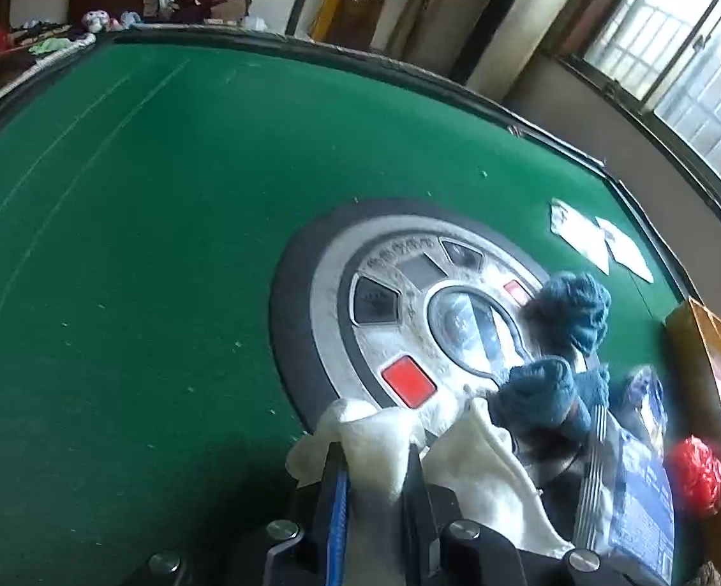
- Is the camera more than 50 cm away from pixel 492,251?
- No
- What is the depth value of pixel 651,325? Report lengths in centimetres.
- About 31.7 cm from the camera.
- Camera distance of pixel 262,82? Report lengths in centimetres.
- 34.9 cm or so.
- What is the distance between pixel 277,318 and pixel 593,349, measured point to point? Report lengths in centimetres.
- Straight line: 19.8 cm.
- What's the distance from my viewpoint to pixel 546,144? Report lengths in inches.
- Looks like 20.7 in.
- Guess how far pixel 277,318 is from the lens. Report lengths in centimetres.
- I'd say 17.6 cm.
